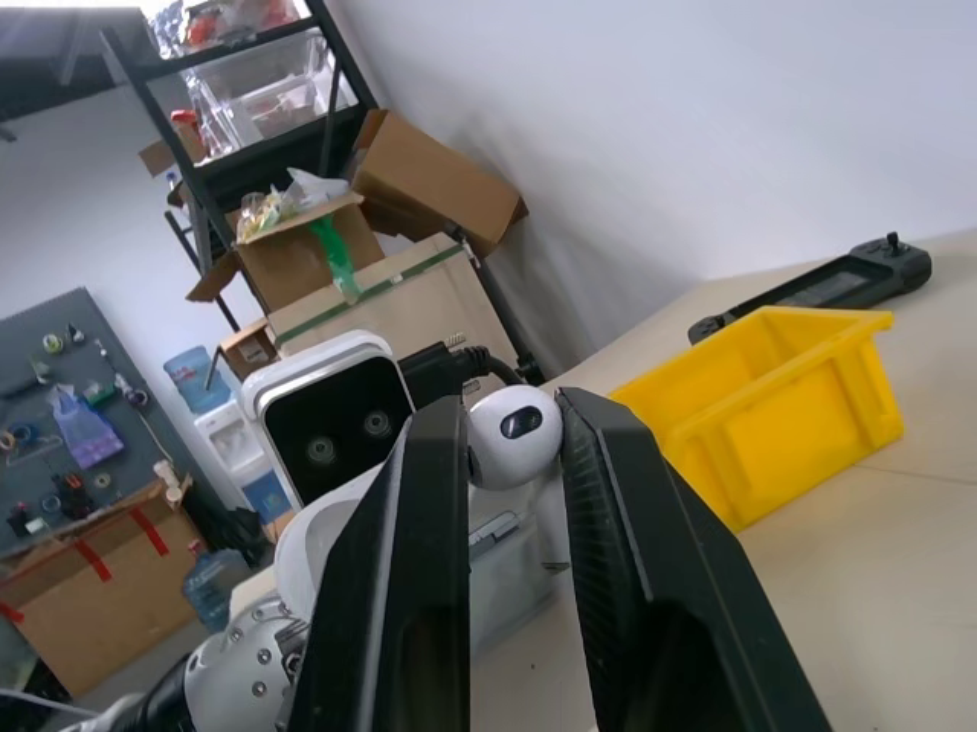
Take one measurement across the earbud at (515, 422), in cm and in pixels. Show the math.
Real size: about 1.6 cm
Edges: (515, 386), (515, 487)
Size in pixels = 487 - 386 = 101 px
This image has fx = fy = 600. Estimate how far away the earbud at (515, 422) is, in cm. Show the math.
Depth = focal length * real size / size in pixels = 600 * 1.6 / 101 = 9.5 cm
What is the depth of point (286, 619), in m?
0.25
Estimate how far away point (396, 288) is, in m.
1.13
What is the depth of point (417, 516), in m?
0.07
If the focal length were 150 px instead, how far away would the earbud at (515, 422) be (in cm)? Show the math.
Depth = focal length * real size / size in pixels = 150 * 1.6 / 101 = 2.4 cm
